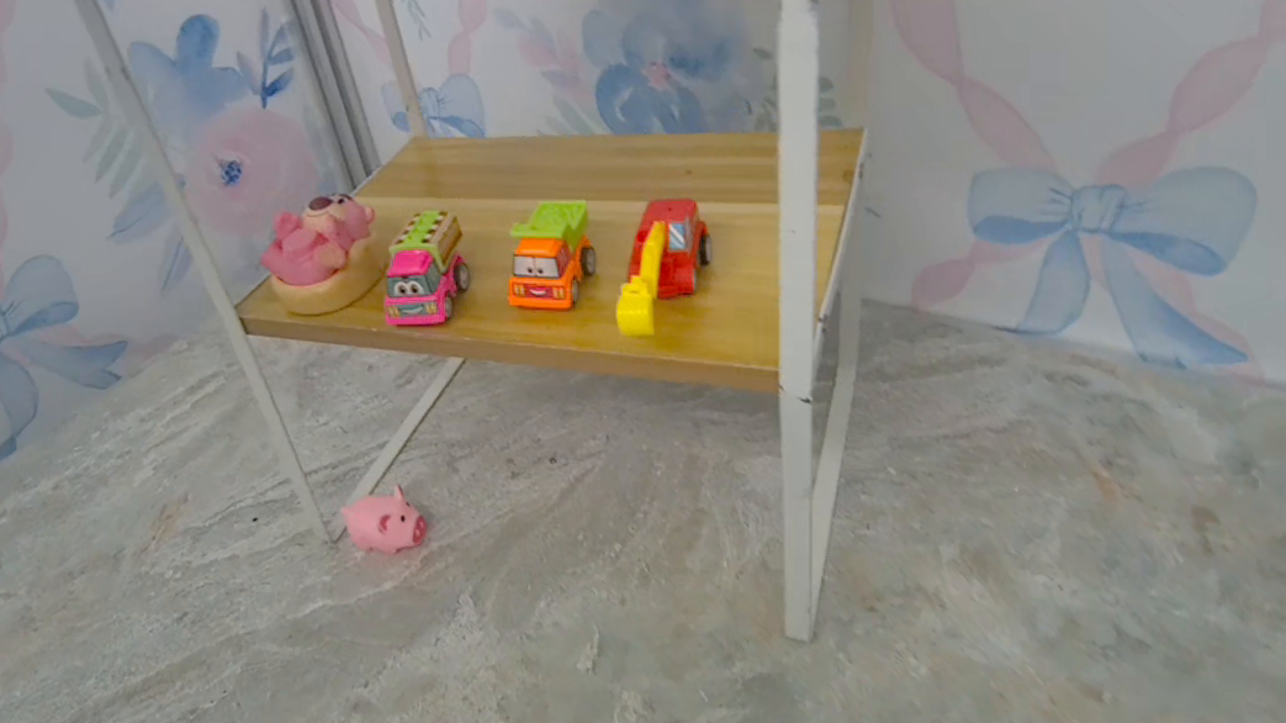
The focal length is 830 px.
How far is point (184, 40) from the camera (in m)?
0.771
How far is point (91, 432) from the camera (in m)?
0.672
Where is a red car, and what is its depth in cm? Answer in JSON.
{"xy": [665, 212], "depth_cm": 35.9}
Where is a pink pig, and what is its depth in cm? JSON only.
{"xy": [386, 521], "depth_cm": 49.1}
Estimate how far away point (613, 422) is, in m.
0.555
